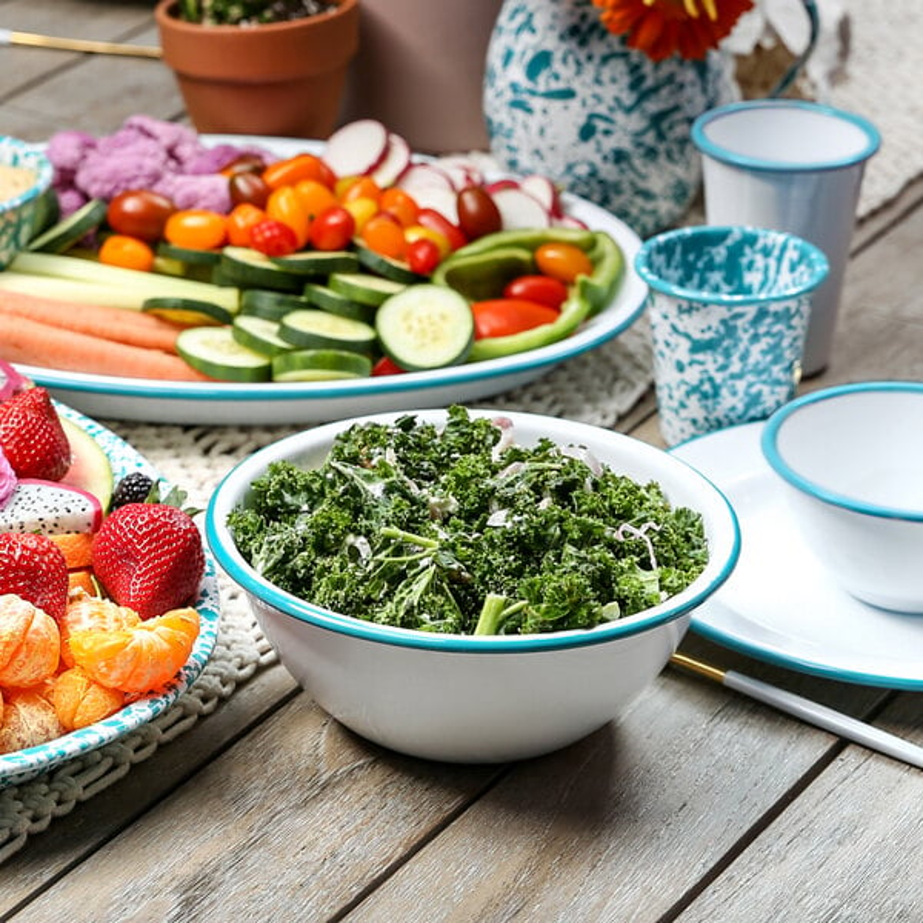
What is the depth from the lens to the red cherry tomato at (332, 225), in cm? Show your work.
Edges: (335, 205), (335, 251)
Actual size across the line of sight: about 2.4 cm
Size in pixels = 251 - 205 = 46 px
Focal length: about 2900 px
Distance = focal length * actual size / size in pixels = 2900 * 2.4 / 46 = 151.3 cm
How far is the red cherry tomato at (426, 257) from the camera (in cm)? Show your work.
Edges: (423, 237), (423, 276)
Actual size across the line of sight: about 2.1 cm
Size in pixels = 276 - 237 = 39 px
Distance = focal length * actual size / size in pixels = 2900 * 2.1 / 39 = 156.2 cm
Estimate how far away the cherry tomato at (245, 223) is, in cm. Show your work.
Edges: (246, 203), (246, 247)
Actual size across the line of sight: about 2.3 cm
Size in pixels = 247 - 203 = 44 px
Distance = focal length * actual size / size in pixels = 2900 * 2.3 / 44 = 151.6 cm
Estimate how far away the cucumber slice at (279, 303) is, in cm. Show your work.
Edges: (241, 298), (309, 307)
Actual size across the line of sight: about 3.5 cm
Size in pixels = sqrt((309 - 241)^2 + (307 - 298)^2) = 69 px
Distance = focal length * actual size / size in pixels = 2900 * 3.5 / 69 = 147.1 cm
